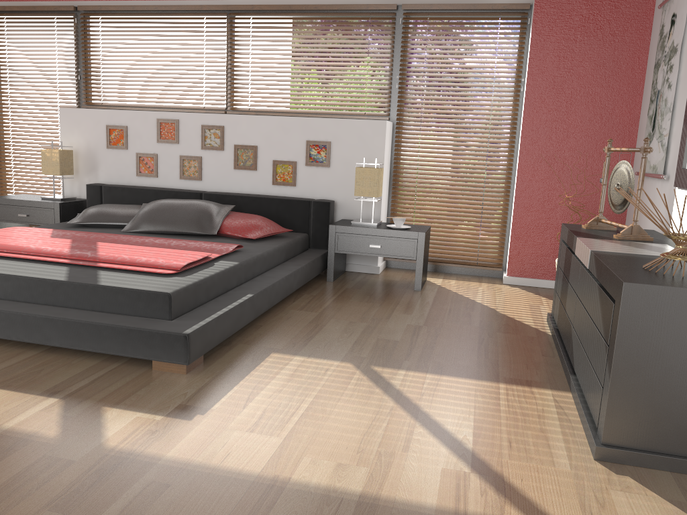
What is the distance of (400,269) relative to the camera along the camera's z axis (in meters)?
4.99

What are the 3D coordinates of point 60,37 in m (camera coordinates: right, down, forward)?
(-2.58, -2.00, 5.41)

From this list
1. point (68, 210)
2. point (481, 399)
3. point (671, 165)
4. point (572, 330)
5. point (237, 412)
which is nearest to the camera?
point (237, 412)

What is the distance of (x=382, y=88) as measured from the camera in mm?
4780

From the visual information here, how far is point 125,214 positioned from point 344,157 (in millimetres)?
1712

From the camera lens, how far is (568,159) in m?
4.38

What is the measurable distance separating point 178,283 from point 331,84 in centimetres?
267

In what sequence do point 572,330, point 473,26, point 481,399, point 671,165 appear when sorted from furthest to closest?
point 473,26, point 671,165, point 572,330, point 481,399

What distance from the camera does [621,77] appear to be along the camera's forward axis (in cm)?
421

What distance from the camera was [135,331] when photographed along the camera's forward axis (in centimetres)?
253

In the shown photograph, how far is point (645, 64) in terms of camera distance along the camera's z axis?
416 cm

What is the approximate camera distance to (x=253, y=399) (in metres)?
2.32

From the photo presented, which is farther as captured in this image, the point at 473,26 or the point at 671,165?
the point at 473,26

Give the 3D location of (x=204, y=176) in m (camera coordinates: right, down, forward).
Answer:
(-1.16, -0.68, 4.98)

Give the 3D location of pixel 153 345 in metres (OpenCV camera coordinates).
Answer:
(-0.80, 0.37, 2.51)

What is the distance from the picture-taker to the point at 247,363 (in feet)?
8.82

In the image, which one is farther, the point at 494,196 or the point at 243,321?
the point at 494,196

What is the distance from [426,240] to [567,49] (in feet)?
5.57

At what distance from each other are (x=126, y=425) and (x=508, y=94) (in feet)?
12.2

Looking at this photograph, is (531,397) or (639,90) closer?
(531,397)

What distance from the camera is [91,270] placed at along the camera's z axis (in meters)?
2.99

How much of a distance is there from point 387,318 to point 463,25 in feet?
8.30

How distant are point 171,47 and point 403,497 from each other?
15.1 ft
